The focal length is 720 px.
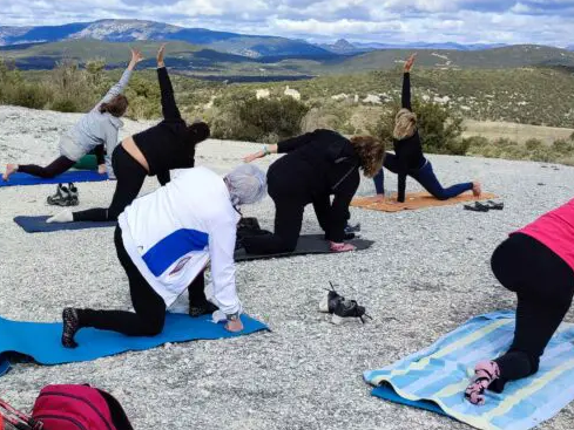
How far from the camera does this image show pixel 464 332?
574 cm

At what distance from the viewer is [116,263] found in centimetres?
723

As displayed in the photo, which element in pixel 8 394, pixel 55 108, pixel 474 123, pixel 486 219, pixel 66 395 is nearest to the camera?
pixel 66 395

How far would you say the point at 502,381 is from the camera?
4.69 m

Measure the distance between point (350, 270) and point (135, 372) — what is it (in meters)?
3.13

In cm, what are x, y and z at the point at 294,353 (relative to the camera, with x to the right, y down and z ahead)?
(5, 102, 528)

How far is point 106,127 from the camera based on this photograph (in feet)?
33.9

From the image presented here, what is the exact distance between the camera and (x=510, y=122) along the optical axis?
130 feet

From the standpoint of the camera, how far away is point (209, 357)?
16.7ft

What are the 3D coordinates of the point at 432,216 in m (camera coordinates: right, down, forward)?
(1.95, 0.04, 10.18)

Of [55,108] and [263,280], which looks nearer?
[263,280]

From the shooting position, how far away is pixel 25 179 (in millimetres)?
11210

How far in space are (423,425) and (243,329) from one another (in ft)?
5.56

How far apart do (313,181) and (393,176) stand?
681 cm

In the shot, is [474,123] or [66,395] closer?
[66,395]

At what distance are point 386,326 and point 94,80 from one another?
1808 cm

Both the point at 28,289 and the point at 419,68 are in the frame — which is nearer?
the point at 28,289

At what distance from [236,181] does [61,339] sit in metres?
1.81

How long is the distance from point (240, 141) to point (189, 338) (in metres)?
13.2

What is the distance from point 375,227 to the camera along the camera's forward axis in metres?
9.40

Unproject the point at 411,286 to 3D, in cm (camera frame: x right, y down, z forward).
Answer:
(116, 69, 697)

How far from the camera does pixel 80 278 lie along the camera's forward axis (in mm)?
6665

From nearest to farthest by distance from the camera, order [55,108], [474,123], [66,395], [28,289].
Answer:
[66,395] → [28,289] → [55,108] → [474,123]
